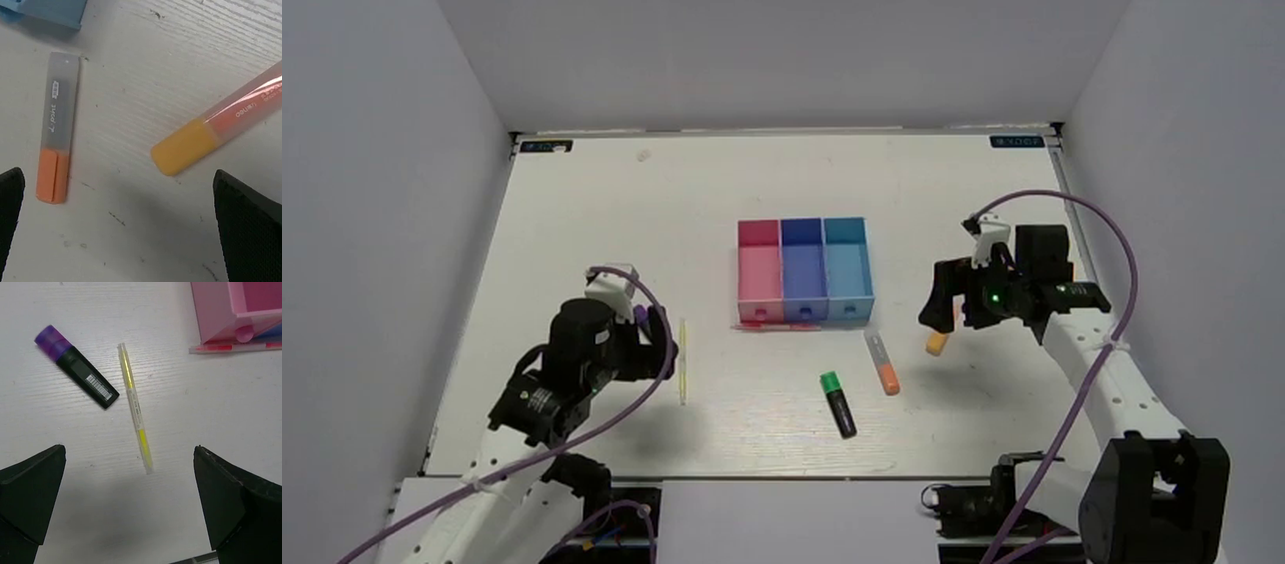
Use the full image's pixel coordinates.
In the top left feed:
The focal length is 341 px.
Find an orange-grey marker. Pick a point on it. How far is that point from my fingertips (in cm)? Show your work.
Where the fingertips would meet: at (117, 176), depth ≈ 14.9 cm
Orange-grey marker: at (58, 126), depth ≈ 25.6 cm
Ahead = object depth − fingertip depth = 25.6 − 14.9 = 10.7 cm
Right of the fingertips ≈ -4.9 cm
Down from the fingertips ≈ -2.6 cm
Total distance = √(ahead² + right² + down²) = √(10.7² + (-4.9)² + (-2.6)²) = 12.1 cm
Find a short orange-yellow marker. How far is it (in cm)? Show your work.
Location: (237, 112)
Edges: (226, 97), (247, 130)
Size in the image = √((247 − 226)² + (130 − 97)²) = 39 px
Physical size ≈ 2.5 cm
Distance from the camera = focal length × physical size ÷ size in the image = 341 × 2.5 ÷ 39 = 21.9 cm
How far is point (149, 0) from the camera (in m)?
0.23
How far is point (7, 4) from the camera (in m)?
0.18
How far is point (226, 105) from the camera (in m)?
0.22
